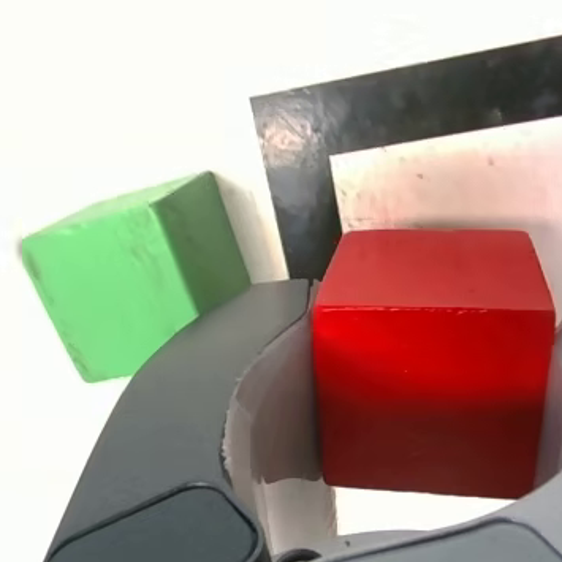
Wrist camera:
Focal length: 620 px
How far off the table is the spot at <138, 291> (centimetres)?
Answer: 4.1
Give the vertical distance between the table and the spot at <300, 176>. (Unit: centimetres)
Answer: 0.0
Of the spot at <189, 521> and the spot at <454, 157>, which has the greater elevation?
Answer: spot at <189, 521>
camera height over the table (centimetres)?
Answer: 17.0
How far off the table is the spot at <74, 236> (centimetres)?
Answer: 4.0
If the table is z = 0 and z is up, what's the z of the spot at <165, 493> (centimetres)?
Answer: 11.5
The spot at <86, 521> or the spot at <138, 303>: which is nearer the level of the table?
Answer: spot at <138, 303>
